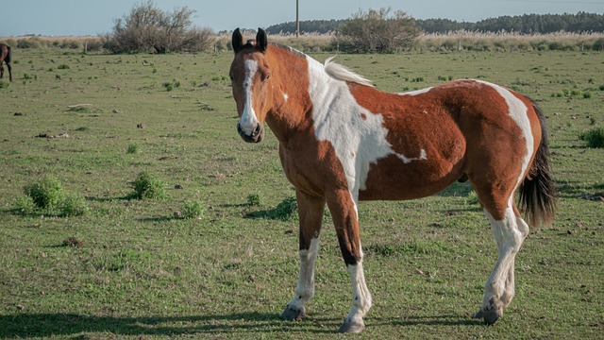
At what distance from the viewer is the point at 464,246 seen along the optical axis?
27.0 ft

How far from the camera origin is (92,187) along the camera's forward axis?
11539mm

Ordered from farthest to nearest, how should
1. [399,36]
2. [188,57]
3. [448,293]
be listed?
[399,36], [188,57], [448,293]

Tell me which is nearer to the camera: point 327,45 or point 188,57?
point 188,57

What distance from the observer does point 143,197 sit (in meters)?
10.6

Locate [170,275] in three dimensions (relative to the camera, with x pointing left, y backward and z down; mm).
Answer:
(1365, -7152, 1091)

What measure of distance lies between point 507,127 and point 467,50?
148 feet

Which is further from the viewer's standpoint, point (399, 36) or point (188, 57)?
point (399, 36)

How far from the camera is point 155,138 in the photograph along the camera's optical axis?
16469mm

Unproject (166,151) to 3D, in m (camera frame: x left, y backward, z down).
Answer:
(2.87, -14.61, -0.39)

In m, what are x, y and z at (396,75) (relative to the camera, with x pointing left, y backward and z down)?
(-4.10, -29.80, -4.10)

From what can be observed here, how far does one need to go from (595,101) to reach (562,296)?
54.8 ft

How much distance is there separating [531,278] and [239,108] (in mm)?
3753

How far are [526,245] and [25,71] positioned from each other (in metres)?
29.8

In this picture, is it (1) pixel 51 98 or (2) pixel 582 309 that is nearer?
(2) pixel 582 309

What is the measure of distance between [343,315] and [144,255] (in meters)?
2.65

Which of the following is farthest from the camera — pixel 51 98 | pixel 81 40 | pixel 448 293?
pixel 81 40

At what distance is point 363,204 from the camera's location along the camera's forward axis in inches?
398

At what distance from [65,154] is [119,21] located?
1475 inches

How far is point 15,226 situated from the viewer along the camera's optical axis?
9172 millimetres

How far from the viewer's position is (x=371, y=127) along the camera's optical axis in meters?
5.81

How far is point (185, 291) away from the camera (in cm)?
677

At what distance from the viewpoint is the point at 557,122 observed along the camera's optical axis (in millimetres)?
17688
